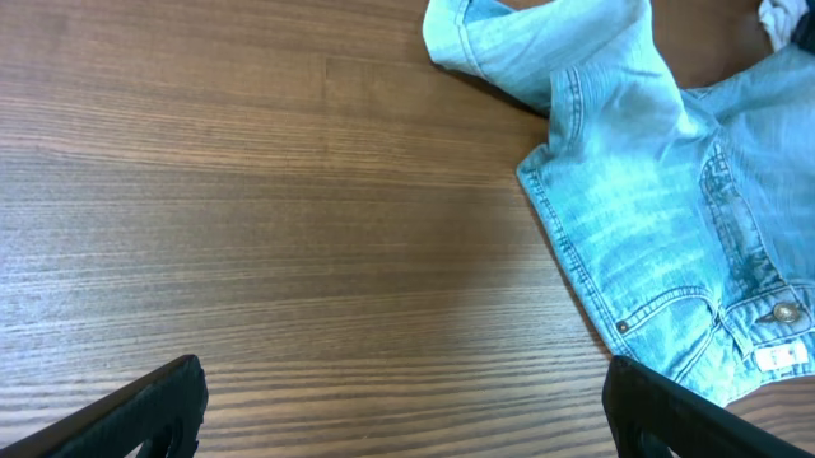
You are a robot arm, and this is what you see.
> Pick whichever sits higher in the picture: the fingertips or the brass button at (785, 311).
The brass button at (785, 311) is higher in the picture.
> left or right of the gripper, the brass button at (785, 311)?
right
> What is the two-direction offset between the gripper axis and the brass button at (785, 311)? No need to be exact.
Go 33 centimeters to the right and 15 centimeters down.
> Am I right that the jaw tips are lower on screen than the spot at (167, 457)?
No.
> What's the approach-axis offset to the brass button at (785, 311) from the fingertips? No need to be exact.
22 centimeters from the fingertips.
